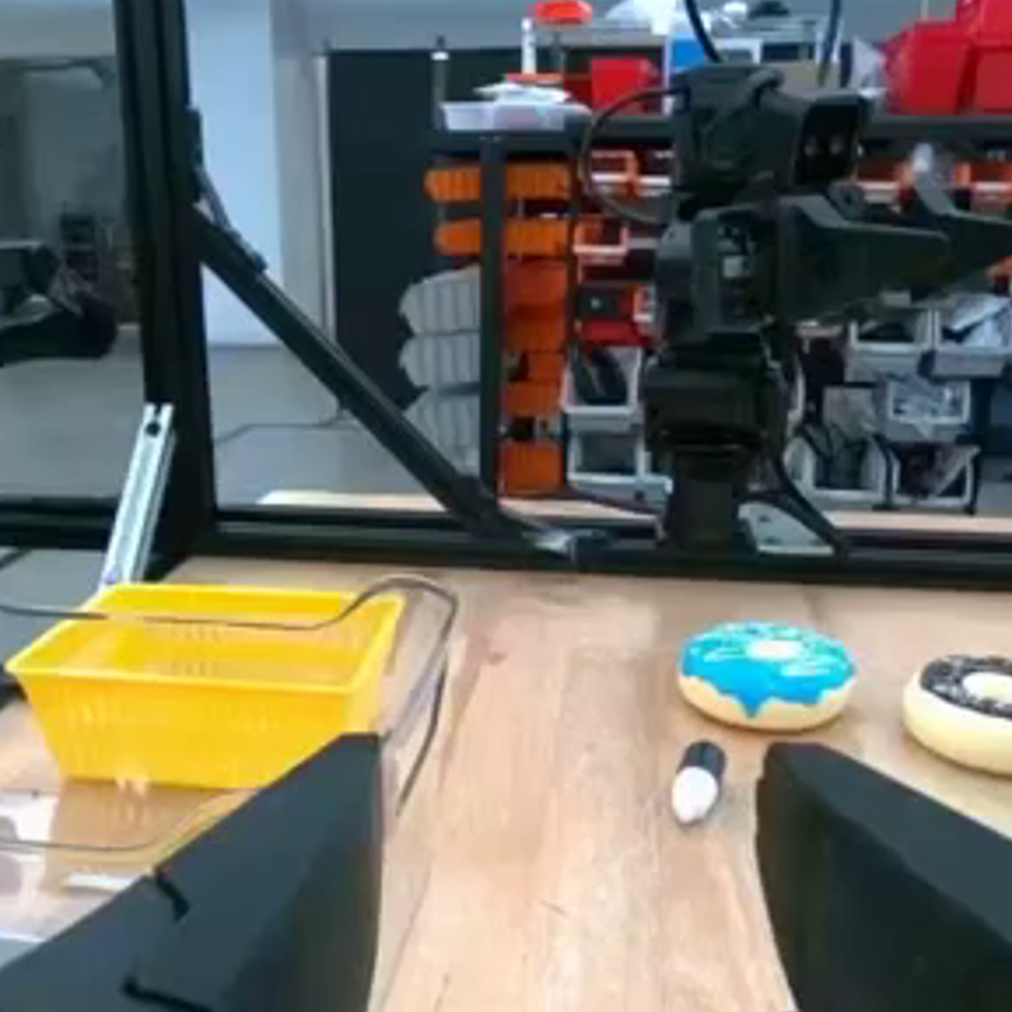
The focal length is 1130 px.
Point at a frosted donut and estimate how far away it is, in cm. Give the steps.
Pixel: (768, 677)
Opposite edges: (681, 677), (852, 677)
Apparent size = 852 − 681 = 171 px
Actual size ≈ 8.0 cm
Depth = focal length × actual size / apparent size = 1130 × 8.0 / 171 = 52.9 cm
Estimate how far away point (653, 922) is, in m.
0.396
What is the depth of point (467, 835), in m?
0.451
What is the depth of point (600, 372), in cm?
249.0
